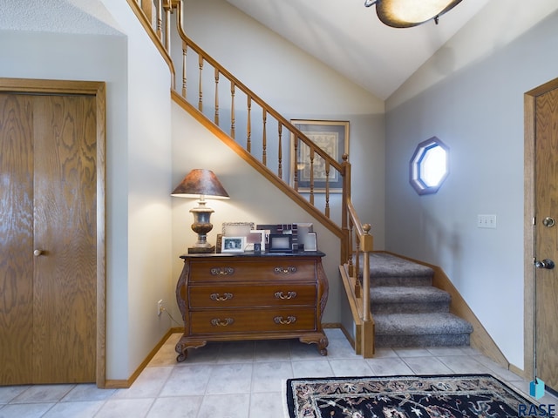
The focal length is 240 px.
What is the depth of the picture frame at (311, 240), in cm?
229.7
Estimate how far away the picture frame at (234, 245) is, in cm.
218.0
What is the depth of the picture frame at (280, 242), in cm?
221.3
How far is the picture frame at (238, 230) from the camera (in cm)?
235.4
